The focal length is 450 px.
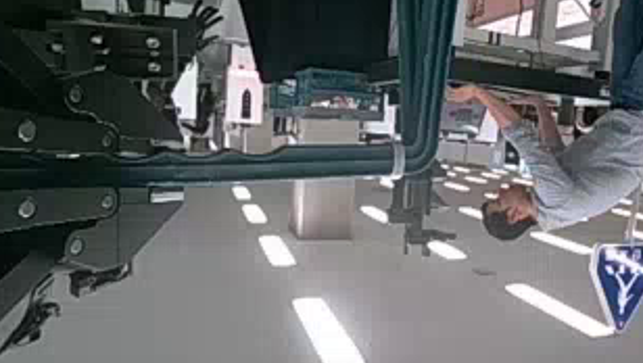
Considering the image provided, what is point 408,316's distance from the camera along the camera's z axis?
3.997 m

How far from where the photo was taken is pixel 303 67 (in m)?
2.474

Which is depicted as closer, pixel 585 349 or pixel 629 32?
pixel 629 32

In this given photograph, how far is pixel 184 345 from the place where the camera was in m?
3.506

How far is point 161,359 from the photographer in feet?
10.832

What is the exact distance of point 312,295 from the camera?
173.66 inches

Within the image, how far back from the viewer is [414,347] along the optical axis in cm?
347.0

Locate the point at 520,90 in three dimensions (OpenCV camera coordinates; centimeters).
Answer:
(89.4, -40.8, 194.5)

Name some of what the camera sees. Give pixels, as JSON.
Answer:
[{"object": "teal bar", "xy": [234, 165]}]

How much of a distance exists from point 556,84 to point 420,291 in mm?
2989

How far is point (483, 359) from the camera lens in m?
3.283

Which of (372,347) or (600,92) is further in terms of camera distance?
(372,347)

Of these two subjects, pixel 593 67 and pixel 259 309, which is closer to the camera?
pixel 593 67

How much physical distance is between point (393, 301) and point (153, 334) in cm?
208.1

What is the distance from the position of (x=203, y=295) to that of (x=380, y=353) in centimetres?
184.0

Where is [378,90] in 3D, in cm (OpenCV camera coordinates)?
(31.0, -48.5, 239.4)

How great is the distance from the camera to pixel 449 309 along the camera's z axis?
4.117 metres

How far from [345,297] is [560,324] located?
1951mm
